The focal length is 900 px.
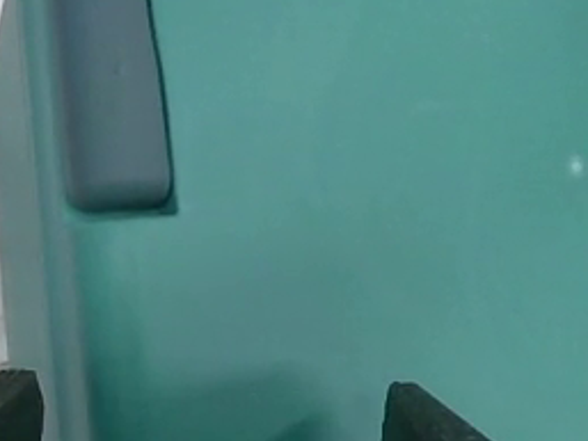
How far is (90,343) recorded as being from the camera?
0.146 meters

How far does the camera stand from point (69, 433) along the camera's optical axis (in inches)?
5.76

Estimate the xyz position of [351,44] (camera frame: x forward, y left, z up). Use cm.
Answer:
(17.5, -1.1, 3.3)

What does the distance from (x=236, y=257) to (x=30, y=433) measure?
0.046 meters

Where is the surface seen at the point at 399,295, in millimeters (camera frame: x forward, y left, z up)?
(171, -20, -15)

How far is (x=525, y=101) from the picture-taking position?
18.9cm

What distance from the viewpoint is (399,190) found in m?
0.174

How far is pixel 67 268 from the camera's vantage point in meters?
0.147

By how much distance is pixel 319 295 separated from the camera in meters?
0.164

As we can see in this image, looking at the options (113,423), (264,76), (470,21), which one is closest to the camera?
(113,423)

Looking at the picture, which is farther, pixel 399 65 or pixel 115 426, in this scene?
pixel 399 65

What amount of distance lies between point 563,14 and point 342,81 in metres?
0.056

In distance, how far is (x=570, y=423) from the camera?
183 millimetres

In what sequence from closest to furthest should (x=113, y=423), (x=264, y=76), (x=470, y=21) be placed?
(x=113, y=423), (x=264, y=76), (x=470, y=21)

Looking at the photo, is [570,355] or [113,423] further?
[570,355]

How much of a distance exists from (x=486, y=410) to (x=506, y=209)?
4.1cm

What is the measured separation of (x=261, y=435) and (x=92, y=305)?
3.8cm

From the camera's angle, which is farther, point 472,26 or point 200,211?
point 472,26

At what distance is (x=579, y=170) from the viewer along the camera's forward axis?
0.192 metres

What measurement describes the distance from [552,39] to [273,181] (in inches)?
2.85

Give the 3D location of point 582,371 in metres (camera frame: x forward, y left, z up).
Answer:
(0.186, -0.059, -0.031)

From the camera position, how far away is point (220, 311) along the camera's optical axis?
156mm

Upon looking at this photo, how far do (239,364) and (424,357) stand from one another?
1.49 inches
